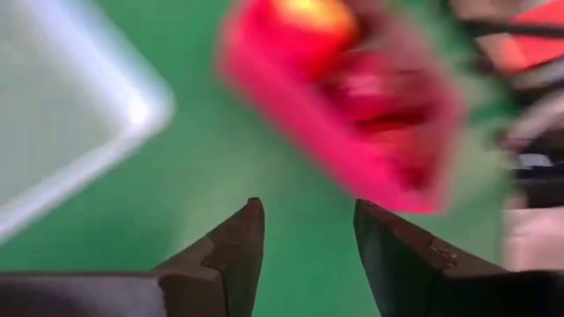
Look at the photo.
What's the left-right, up-down, front-back correction to get the jaws on the pink tray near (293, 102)?

3 mm left, 19 mm up and 152 mm forward

